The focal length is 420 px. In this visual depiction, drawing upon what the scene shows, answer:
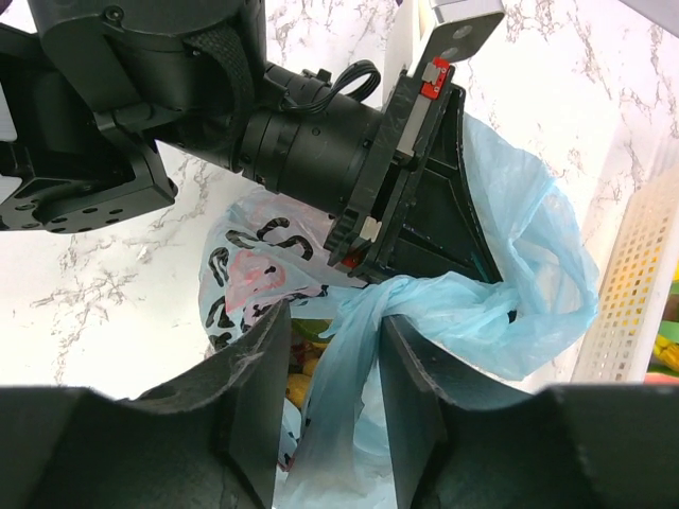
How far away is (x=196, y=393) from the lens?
72 millimetres

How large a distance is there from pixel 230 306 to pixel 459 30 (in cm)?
18.0

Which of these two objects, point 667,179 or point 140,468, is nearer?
point 140,468

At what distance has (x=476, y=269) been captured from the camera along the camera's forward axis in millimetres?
202

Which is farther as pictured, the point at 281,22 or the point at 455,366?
the point at 281,22

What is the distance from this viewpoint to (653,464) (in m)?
0.030

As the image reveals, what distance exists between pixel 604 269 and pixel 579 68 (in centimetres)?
24.1

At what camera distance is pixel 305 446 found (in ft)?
0.469

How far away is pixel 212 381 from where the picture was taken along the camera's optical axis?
8.1 cm

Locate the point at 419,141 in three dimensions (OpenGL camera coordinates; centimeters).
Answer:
(3.6, 5.0, -18.1)

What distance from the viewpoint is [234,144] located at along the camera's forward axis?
0.614 ft

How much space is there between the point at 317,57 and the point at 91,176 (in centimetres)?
31.7

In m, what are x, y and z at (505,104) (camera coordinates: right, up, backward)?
(0.188, 0.169, -0.461)

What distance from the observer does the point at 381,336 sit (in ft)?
0.473

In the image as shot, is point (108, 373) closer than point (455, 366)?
No

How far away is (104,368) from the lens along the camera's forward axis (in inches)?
13.75

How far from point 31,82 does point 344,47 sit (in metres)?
0.335

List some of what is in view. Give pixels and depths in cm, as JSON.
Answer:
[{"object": "plastic bag", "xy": [536, 255], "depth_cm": 20.2}]
